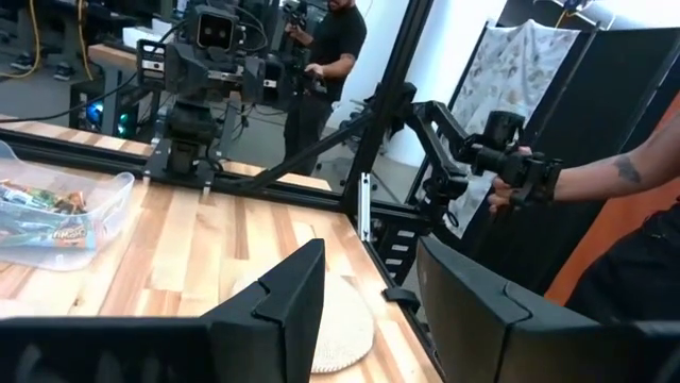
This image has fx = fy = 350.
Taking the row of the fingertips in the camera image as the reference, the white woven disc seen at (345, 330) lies below it.
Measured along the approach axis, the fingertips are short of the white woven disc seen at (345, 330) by 26.9 centimeters.
